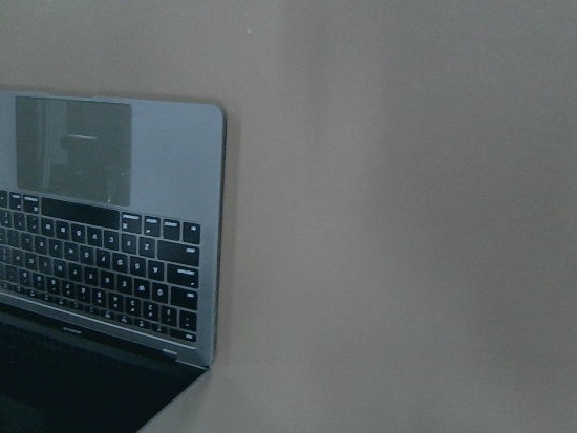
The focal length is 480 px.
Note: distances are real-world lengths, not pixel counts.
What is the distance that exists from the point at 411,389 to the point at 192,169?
0.231m

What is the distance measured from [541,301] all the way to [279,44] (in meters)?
0.246

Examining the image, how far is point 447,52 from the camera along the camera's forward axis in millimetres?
302

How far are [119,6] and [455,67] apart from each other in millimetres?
274

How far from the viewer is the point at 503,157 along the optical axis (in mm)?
296

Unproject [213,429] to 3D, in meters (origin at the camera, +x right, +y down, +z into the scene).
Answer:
(-0.064, 0.183, 0.416)

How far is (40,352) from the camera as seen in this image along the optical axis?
419mm

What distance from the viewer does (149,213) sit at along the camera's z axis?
404 millimetres

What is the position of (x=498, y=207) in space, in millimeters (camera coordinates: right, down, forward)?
(132, -6, 300)

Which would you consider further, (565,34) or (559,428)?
(559,428)

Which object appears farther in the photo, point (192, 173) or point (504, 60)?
point (192, 173)

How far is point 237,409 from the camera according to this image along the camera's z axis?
403 millimetres

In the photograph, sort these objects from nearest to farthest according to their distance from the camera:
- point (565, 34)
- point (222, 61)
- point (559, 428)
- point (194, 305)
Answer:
point (565, 34)
point (559, 428)
point (222, 61)
point (194, 305)

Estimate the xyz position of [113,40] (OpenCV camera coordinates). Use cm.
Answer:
(-14.4, -14.6, 40.9)

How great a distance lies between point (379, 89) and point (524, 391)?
21.9 centimetres

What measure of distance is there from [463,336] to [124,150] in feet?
0.982

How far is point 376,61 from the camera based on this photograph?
321mm

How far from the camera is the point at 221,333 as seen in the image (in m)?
0.400

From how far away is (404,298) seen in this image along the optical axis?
0.333 metres

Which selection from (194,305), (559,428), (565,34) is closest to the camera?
(565,34)

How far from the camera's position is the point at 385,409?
349 millimetres

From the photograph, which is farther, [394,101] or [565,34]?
[394,101]

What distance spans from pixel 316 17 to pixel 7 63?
0.310m
